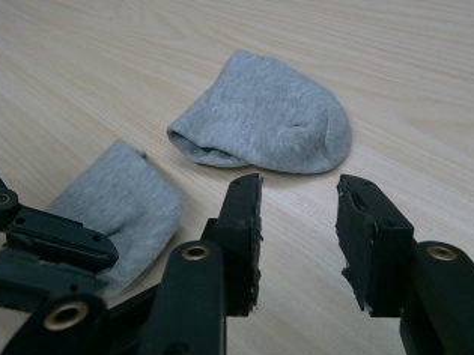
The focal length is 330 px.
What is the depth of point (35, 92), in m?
0.267
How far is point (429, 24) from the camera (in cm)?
24.8
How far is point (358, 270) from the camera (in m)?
0.081
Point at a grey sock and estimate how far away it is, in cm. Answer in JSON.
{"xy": [267, 122], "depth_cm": 18.6}
